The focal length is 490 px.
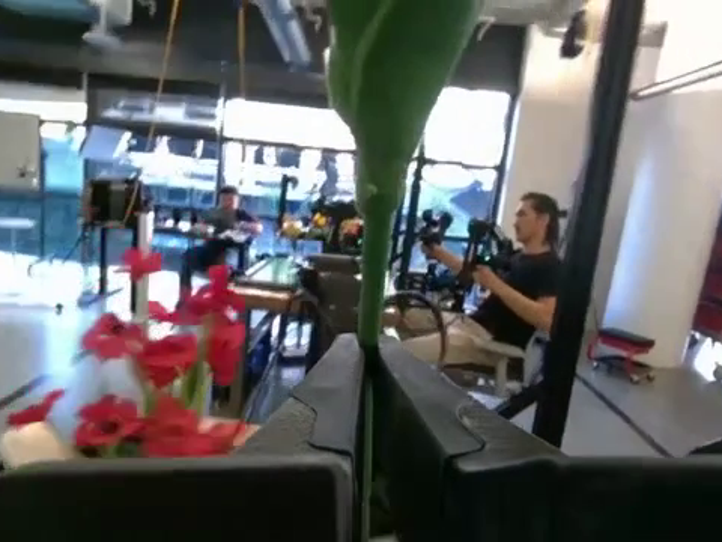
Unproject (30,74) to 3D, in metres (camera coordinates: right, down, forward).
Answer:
(-2.809, -1.674, 3.917)

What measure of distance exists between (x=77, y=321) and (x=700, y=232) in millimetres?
4893

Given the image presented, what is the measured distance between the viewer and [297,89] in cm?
403.9

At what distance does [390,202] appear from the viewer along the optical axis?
0.312 feet

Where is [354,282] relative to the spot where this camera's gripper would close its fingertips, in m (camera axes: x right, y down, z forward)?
(-0.010, -0.007, 0.470)

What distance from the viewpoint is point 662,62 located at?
12.901 feet

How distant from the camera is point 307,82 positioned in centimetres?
403.2

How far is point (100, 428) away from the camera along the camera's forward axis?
0.258m

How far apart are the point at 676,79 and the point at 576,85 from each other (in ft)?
2.429

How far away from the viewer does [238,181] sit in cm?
405.7

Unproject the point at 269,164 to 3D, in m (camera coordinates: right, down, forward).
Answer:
(-0.765, -0.885, 4.040)

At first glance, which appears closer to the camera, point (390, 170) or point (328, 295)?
point (390, 170)

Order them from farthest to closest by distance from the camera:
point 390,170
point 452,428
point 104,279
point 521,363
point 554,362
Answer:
point 104,279, point 521,363, point 554,362, point 390,170, point 452,428

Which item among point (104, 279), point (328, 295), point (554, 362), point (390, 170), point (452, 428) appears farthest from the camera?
point (104, 279)

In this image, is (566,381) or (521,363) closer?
(566,381)

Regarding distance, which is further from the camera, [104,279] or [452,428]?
[104,279]

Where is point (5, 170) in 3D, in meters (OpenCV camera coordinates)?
(-2.810, -0.792, 3.617)

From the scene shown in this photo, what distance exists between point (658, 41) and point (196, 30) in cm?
368.5

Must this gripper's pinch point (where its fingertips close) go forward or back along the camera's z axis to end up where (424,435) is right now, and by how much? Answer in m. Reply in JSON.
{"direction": "back", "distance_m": 0.043}

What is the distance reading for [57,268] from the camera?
403.9 cm

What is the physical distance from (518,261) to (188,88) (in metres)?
3.169

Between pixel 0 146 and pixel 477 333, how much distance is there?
12.480ft

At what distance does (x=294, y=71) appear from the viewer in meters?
4.015

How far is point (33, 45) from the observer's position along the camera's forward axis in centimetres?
388.9

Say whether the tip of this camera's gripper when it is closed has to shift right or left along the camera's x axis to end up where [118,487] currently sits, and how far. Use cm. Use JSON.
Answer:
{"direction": "left", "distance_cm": 1.9}

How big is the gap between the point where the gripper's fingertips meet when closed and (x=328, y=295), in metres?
0.424

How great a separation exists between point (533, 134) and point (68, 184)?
403.0 cm
